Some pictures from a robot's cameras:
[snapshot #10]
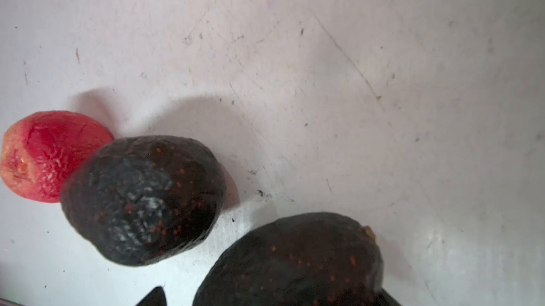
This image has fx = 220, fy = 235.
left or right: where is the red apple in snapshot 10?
Left.

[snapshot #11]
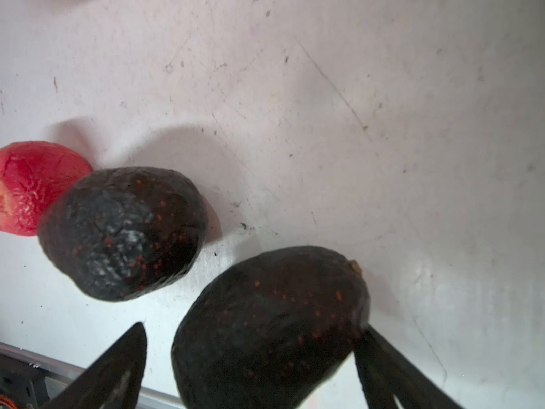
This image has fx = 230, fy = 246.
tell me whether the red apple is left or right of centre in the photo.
Left.

